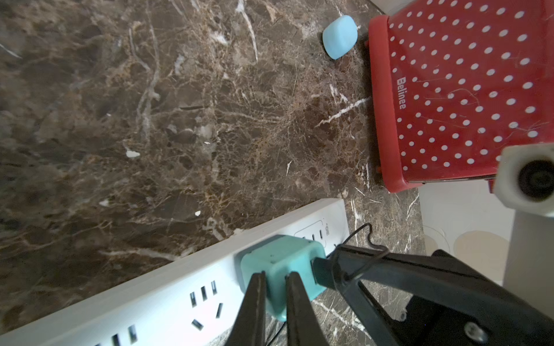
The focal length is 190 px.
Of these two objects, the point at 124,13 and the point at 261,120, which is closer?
the point at 124,13

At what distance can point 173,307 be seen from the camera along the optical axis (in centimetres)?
10.5

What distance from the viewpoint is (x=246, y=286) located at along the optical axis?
0.399 feet

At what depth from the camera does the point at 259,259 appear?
111 millimetres

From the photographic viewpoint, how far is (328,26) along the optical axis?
260 mm

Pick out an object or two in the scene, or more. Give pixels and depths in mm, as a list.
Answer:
- teal plastic charger cube (278, 264): 103 mm
- white plastic power strip (167, 288): 104 mm
- pale-blue rounded plastic case (340, 36): 251 mm
- red white-dotted toaster (450, 89): 254 mm

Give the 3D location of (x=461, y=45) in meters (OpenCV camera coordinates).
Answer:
(0.229, -0.149, 0.245)

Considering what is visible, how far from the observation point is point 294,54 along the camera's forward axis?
22.9 cm

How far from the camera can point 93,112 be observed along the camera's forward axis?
0.113m

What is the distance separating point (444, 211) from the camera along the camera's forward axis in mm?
488

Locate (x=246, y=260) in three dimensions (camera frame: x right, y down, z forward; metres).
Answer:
(-0.019, 0.050, 0.119)

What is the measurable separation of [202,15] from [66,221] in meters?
0.167

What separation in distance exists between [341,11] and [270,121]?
24.0 centimetres

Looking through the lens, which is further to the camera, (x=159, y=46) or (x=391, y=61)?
(x=391, y=61)

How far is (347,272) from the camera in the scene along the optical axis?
107 millimetres

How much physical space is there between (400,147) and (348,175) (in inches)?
3.76

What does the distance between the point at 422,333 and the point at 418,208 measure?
16.77 inches

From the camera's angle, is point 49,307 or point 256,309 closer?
point 256,309
